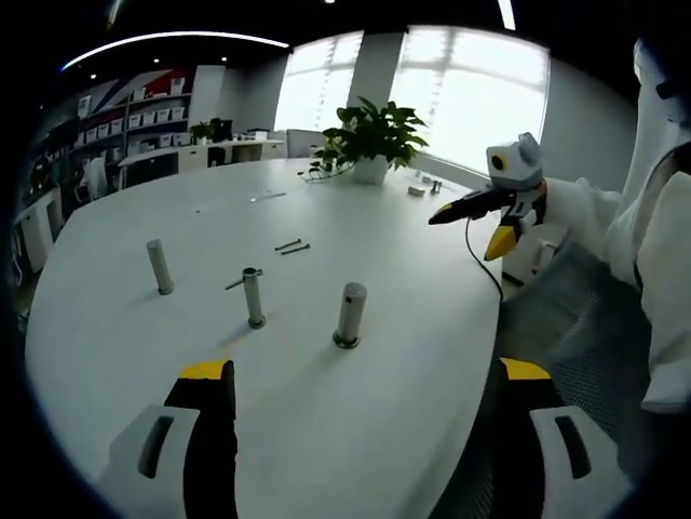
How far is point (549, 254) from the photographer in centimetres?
140.1

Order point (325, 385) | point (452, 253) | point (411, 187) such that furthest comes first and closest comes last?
1. point (411, 187)
2. point (452, 253)
3. point (325, 385)

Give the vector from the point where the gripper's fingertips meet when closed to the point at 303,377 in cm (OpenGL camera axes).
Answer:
(-5.1, -3.9, -5.9)

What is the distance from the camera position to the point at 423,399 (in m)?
0.17

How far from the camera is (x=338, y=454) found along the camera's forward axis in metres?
0.12

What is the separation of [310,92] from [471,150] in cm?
269.3

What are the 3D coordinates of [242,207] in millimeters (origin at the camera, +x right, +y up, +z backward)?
(-270, 130, -466)

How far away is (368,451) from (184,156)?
3029 millimetres

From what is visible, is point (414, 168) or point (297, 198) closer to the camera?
point (297, 198)

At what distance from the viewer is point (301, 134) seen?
1.53 m

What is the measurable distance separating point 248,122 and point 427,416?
5.62 meters

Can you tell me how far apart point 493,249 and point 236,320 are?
27.7 centimetres

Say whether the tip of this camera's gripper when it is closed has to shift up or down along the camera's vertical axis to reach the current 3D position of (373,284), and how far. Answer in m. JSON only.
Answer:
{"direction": "up", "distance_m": 0.030}

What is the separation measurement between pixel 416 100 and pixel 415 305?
2683 millimetres

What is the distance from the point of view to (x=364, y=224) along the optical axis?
0.49 meters

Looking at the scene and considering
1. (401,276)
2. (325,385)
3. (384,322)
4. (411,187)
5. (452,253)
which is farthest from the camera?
(411,187)

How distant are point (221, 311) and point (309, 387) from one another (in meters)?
0.13

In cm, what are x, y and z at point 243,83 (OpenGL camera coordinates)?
(-281.7, 434.8, -369.2)

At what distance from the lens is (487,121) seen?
1758mm

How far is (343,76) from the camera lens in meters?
2.47

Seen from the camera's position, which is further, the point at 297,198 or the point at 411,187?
the point at 411,187

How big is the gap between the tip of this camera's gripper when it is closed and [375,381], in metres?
0.08

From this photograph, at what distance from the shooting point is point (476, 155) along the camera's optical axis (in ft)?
6.46

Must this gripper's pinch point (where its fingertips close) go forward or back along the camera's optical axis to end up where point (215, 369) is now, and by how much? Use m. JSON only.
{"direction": "back", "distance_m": 0.035}

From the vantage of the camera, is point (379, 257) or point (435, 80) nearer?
point (379, 257)

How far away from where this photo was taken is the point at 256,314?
201 millimetres

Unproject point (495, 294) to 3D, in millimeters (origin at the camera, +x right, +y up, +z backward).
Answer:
(235, -54, -346)
